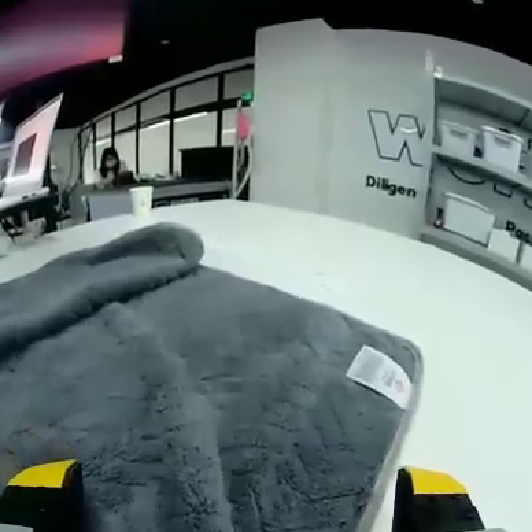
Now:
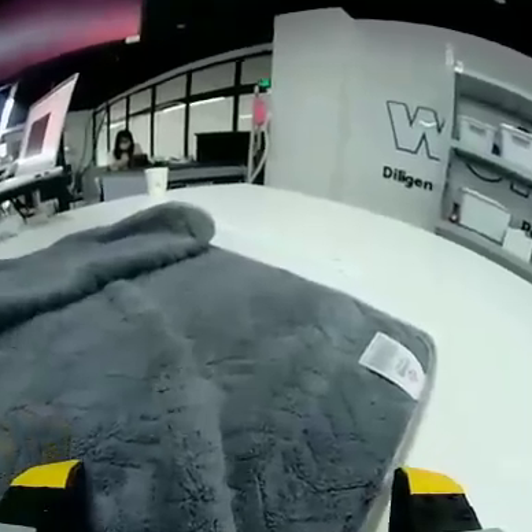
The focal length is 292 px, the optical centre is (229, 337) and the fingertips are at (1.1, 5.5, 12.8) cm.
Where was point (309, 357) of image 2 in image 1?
[297, 372]
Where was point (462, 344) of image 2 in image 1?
[451, 351]
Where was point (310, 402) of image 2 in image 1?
[300, 416]
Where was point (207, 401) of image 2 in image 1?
[204, 417]
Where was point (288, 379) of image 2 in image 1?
[277, 395]
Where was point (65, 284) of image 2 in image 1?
[58, 308]
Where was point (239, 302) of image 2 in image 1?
[227, 320]
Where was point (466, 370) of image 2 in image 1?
[454, 376]
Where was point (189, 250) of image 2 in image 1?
[180, 270]
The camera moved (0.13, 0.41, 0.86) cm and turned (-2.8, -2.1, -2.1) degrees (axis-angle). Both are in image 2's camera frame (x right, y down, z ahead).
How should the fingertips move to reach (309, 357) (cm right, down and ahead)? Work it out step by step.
Same point in image 1: (297, 372)
Lens distortion: small
Without the rotation = (297, 372) rotated by (2.8, 2.1, 2.1) degrees = (307, 361)
Shift in y = 361 - 357 = 4 px, too small to triangulate
Depth by eye ≈ 18.9 cm
Right of the camera = (x - centre x) * depth / focal length = (309 - 229) * 18.9 / 292 = 5.2 cm
Down from the camera = (y - centre y) * depth / focal length = (357 - 337) * 18.9 / 292 = 1.3 cm
Offset = (right, down, depth) - fingertips = (5.2, 1.3, 18.9) - (1.1, 5.5, 12.8) = (4.1, -4.2, 6.1) cm
Between the fingers? no
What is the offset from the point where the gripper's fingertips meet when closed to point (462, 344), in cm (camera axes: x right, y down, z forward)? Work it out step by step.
Same point in image 1: (451, 351)
Lens distortion: too large to triangulate
Depth by eye ≈ 22.0 cm
Right of the camera ≈ 23.0 cm
Down from the camera ≈ 0.7 cm
Offset = (right, down, depth) - fingertips = (23.0, 0.7, 22.0) - (1.1, 5.5, 12.8) = (21.9, -4.8, 9.2) cm
Between the fingers? no
